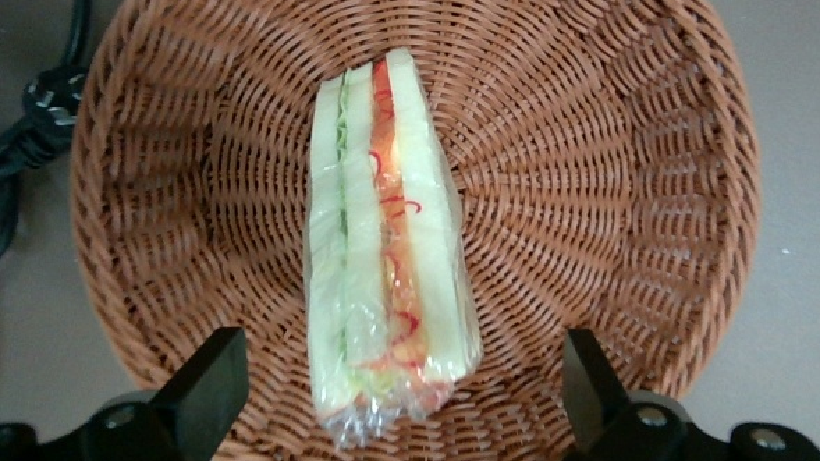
Along the approach vector, what's the offset from the TCP to the round reddish-brown basket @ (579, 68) (millimetres)? Answer in JSON. Answer: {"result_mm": 117}
State the lateral offset of the round reddish-brown basket with respect to the gripper tips. [millimetres] Answer in JSON. Count left as positive. Answer: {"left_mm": -77}
